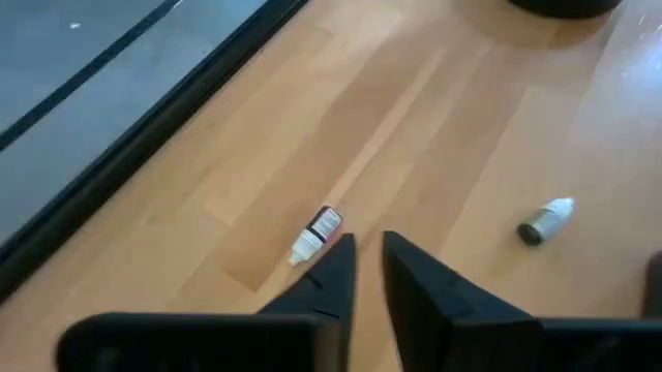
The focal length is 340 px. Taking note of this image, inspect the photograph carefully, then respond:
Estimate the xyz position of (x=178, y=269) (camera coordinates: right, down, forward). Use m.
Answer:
(-0.118, 0.061, 0.253)

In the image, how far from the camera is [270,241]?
261mm

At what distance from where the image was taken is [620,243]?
10.08 inches

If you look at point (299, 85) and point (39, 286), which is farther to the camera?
point (299, 85)

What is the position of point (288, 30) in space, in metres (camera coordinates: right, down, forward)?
(-0.049, -0.170, 0.357)

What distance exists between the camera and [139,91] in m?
1.497

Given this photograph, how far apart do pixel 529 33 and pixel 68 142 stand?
1674 mm

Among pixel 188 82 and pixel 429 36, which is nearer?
pixel 188 82

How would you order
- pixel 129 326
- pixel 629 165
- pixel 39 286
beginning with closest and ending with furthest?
pixel 129 326 < pixel 39 286 < pixel 629 165

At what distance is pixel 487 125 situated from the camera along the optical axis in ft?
0.993

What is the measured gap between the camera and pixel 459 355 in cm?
5.4

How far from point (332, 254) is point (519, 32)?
0.378 m

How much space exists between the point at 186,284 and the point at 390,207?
16.7 cm

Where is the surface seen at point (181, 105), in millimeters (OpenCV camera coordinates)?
(-139, -77, 305)

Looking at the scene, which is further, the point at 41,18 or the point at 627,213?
the point at 41,18

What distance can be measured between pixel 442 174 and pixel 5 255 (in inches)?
13.64

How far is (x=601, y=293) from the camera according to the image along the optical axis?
0.790 ft

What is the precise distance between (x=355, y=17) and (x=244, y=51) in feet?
0.419

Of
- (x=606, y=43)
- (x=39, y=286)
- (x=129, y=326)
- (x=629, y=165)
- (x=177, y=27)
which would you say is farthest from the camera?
(x=177, y=27)

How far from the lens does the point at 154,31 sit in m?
1.665

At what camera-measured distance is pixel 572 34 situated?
0.348 m

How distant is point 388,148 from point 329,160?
0.174ft

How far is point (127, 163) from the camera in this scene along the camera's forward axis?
28.4cm
